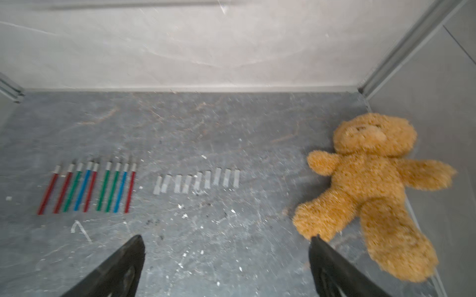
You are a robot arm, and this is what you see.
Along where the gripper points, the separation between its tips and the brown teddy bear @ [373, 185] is 19 cm.
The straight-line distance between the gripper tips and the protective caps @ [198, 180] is 32 cm.
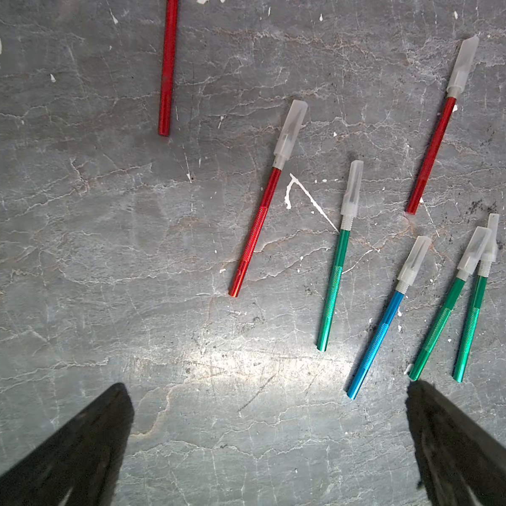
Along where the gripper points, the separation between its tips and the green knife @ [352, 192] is 15 cm.
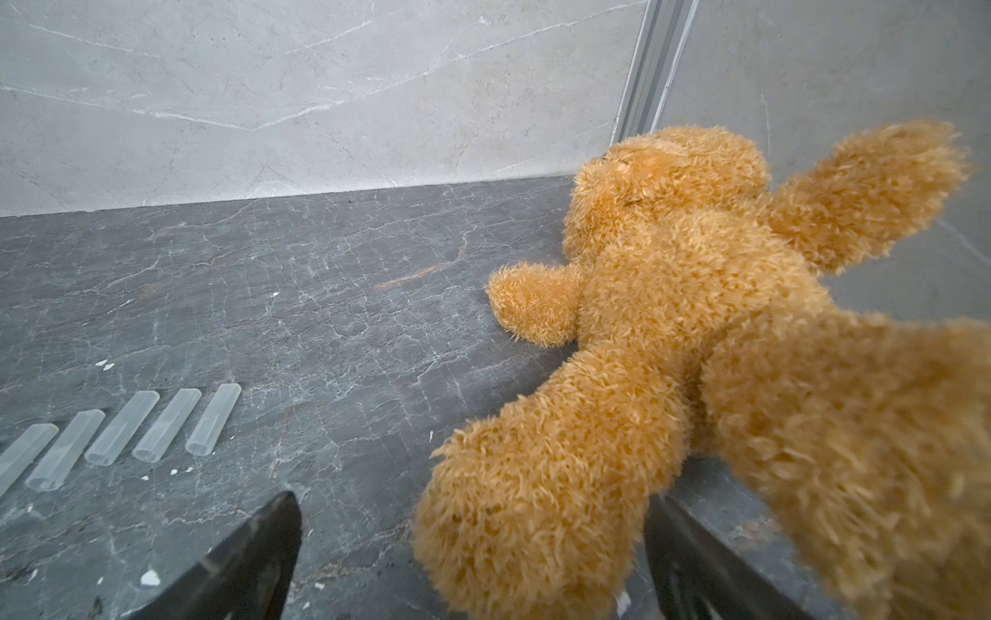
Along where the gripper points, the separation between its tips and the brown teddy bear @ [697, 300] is 9 cm.
